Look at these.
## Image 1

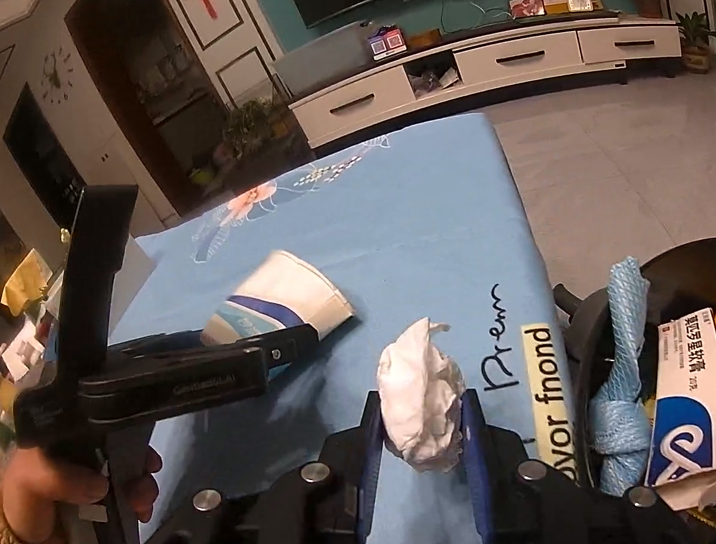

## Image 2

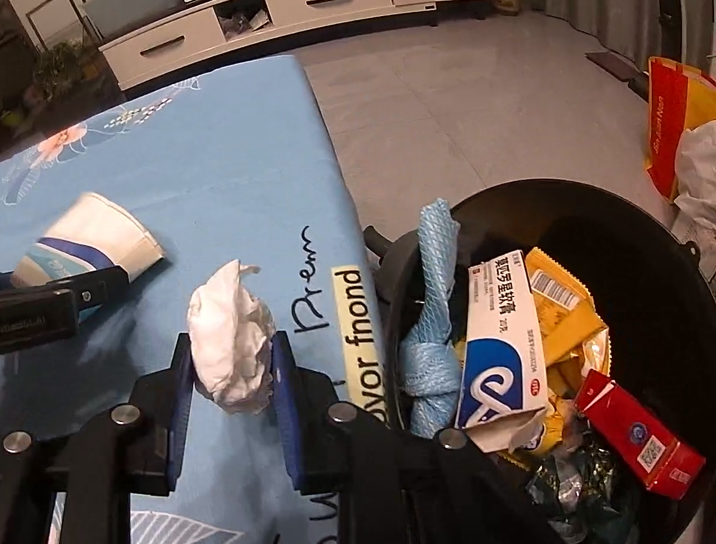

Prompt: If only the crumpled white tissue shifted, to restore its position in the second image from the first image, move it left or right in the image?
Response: left

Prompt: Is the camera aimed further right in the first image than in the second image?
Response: no

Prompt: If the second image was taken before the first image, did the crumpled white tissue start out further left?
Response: yes

